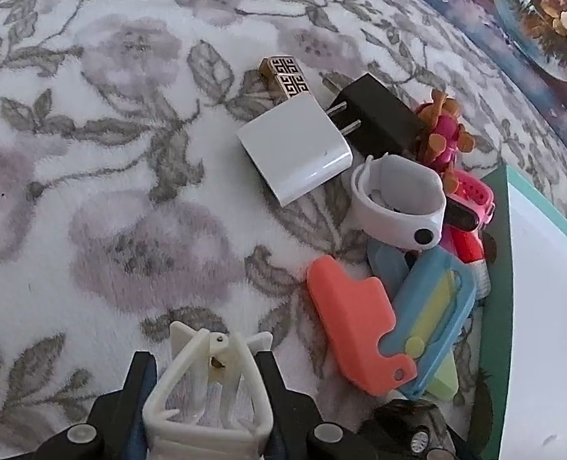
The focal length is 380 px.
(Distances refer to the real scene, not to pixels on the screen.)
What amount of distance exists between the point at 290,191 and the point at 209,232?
4.2 cm

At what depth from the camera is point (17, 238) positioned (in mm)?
135

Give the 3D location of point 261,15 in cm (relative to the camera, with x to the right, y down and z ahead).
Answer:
(-0.8, -16.2, 25.4)

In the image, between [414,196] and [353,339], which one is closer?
[353,339]

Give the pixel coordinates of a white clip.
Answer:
(204,419)

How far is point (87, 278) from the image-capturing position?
143mm

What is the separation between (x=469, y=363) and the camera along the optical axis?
22.1 centimetres

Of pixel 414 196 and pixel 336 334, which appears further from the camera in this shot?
pixel 414 196

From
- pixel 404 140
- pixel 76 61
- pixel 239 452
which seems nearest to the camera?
pixel 239 452

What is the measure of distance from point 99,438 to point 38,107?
0.555 ft

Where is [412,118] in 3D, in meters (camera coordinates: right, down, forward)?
(0.086, -0.072, 0.229)

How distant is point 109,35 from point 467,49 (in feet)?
1.343

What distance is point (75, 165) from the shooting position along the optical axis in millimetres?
158

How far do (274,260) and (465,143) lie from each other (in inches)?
5.31

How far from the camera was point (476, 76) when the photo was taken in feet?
1.218

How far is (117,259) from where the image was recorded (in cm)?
15.2

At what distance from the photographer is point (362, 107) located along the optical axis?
0.216 metres

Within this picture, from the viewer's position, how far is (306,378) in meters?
0.170
